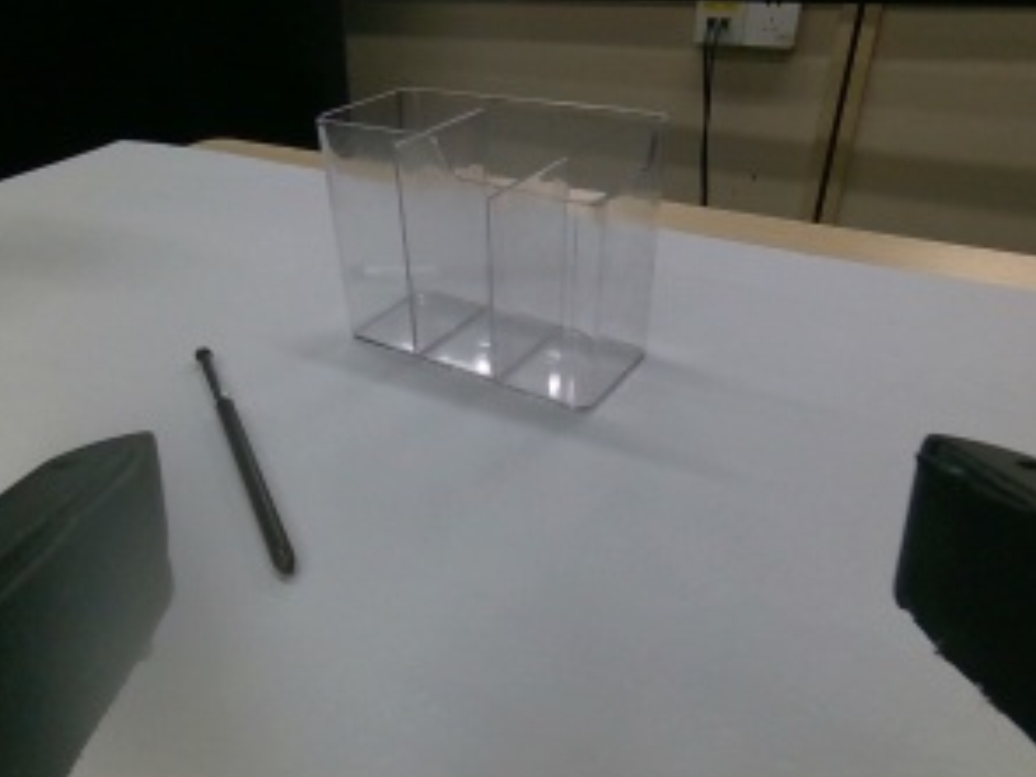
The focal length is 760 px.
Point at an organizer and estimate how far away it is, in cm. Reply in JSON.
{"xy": [495, 190], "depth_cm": 26.7}
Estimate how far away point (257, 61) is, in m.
1.23
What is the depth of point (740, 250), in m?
0.42
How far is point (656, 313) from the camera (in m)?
0.36
